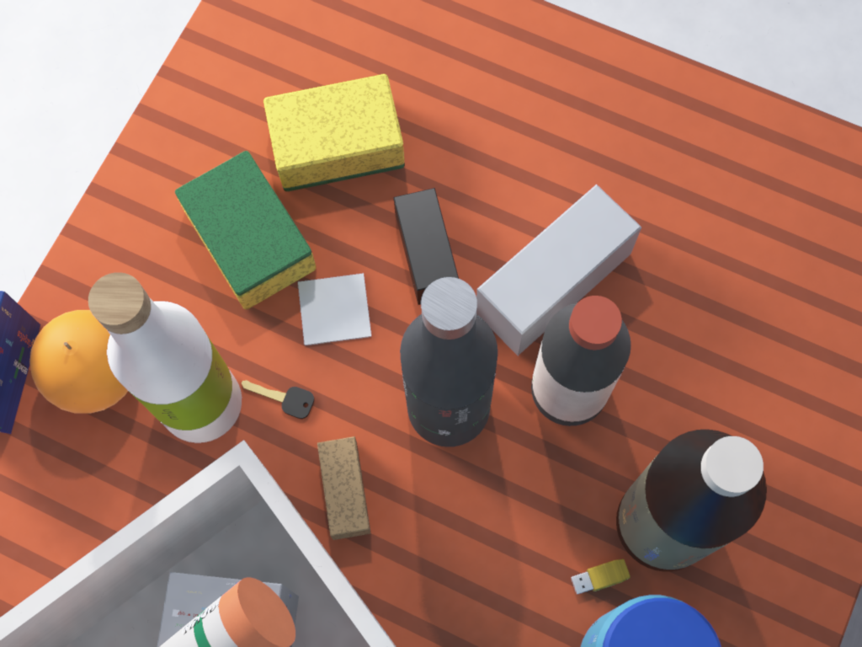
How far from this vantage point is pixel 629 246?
861mm

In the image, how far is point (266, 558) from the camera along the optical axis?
0.824 metres

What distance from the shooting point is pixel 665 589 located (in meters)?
0.817

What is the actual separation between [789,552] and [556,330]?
244 millimetres

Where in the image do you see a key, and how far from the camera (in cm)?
(287, 399), 85.7 cm

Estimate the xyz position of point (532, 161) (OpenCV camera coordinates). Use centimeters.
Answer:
(7.8, -12.5, 91.6)

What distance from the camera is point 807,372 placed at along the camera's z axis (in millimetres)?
862

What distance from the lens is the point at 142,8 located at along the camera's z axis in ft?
5.748

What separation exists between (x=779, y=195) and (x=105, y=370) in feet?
1.684

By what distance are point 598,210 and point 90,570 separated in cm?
41.7

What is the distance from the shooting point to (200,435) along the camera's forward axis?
83.2cm

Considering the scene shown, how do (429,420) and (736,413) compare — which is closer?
(429,420)

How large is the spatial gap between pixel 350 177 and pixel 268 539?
0.279 meters

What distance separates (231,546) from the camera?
32.54 inches

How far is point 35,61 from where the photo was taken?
1.727 meters

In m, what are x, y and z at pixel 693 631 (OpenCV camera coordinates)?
(0.153, 0.179, 0.692)

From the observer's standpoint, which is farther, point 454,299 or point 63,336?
point 63,336

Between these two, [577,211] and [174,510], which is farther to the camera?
[577,211]
